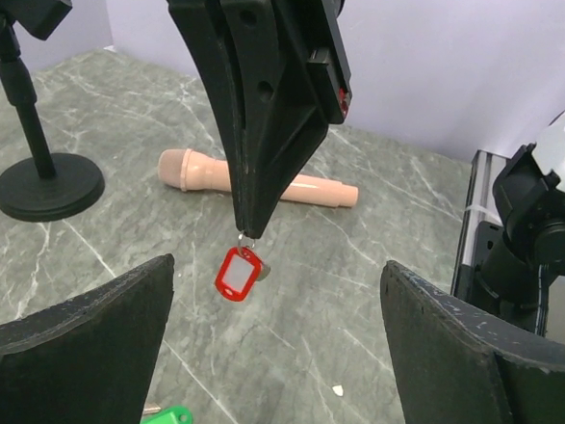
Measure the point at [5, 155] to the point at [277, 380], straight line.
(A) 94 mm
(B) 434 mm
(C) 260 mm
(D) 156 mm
B
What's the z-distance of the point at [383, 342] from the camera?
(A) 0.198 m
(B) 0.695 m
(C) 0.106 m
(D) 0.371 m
D
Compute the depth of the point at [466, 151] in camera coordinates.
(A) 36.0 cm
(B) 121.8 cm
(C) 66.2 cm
C
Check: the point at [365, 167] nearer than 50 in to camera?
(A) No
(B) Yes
B
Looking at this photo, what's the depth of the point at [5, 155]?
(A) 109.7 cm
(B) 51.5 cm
B
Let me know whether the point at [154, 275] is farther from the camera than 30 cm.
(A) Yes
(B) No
B
